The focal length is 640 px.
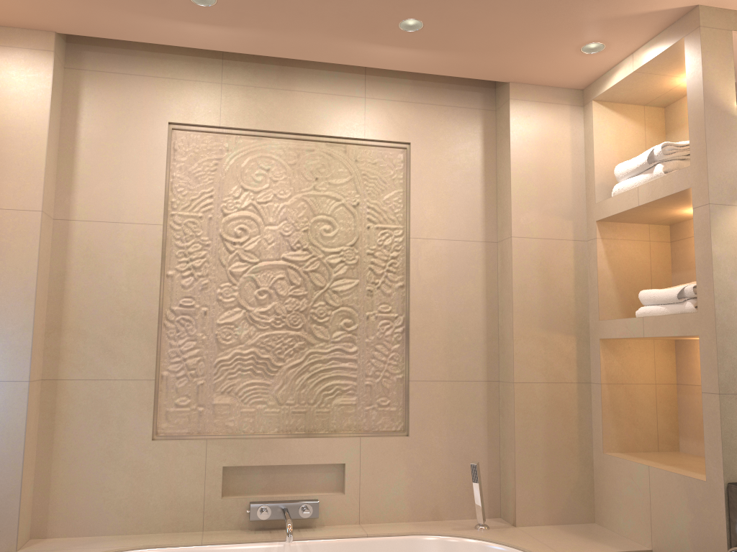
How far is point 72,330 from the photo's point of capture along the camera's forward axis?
2538mm

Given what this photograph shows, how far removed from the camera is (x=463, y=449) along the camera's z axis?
2826 millimetres

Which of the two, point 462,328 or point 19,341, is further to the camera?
point 462,328

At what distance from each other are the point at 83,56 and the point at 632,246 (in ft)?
8.25

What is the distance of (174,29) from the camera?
2.48m

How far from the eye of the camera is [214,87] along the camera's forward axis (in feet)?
9.10

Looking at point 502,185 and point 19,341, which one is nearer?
point 19,341

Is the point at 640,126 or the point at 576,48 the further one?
the point at 640,126

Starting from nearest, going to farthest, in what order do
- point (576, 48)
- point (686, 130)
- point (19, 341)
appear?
point (19, 341) < point (576, 48) < point (686, 130)

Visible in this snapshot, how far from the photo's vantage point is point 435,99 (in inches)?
118

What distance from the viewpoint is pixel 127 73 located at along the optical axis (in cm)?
270

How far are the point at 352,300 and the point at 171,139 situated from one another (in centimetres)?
104

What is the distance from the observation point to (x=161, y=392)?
103 inches

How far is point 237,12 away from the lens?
2.35 m

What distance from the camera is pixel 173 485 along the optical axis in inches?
101

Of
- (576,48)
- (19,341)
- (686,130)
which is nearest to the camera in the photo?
(19,341)

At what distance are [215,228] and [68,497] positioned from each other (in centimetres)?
120

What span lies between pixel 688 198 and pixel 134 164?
221cm

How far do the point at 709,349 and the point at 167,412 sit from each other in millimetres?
2043

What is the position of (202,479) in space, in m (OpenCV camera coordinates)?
(-0.67, 0.82, 2.58)

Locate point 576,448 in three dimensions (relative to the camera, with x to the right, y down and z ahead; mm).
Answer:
(909, 752, 2783)

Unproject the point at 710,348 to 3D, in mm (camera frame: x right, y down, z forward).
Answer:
(1148, 245, 2140)

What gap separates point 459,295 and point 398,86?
3.31ft
